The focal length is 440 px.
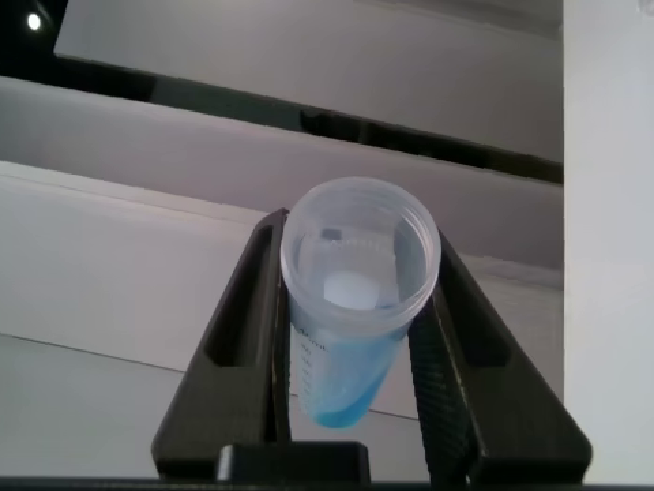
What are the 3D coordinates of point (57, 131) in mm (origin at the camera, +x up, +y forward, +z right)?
(276, 1022, -652)

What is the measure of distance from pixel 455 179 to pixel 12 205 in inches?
37.15

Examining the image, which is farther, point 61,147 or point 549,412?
point 61,147

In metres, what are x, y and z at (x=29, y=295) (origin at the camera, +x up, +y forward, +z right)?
(-0.119, 1.004, -0.711)

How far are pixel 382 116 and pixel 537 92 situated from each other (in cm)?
52.6

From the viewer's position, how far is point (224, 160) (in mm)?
1036

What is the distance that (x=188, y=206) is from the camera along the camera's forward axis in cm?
82.9

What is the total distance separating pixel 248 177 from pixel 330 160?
7.95 inches

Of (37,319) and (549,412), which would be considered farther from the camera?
(37,319)

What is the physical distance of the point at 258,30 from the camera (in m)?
1.421

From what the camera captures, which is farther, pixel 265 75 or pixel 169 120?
pixel 265 75

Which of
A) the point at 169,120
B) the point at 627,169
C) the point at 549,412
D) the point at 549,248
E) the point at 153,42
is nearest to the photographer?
the point at 549,412

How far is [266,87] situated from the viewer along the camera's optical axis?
1.411 metres

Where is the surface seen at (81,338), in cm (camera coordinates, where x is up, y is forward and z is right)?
(-23.9, 108.9, -63.1)

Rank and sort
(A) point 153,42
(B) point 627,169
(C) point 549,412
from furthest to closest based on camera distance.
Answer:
(A) point 153,42 → (B) point 627,169 → (C) point 549,412

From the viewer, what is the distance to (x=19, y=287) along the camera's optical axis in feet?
3.247

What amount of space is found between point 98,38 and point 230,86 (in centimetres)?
46.6

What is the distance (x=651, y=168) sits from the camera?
0.288 meters

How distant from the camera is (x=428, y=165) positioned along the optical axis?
1020mm

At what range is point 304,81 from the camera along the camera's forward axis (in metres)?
1.422

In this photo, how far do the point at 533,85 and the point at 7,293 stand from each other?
165.7cm

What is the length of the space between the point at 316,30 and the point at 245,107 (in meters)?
0.341

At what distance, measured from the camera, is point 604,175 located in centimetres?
33.2
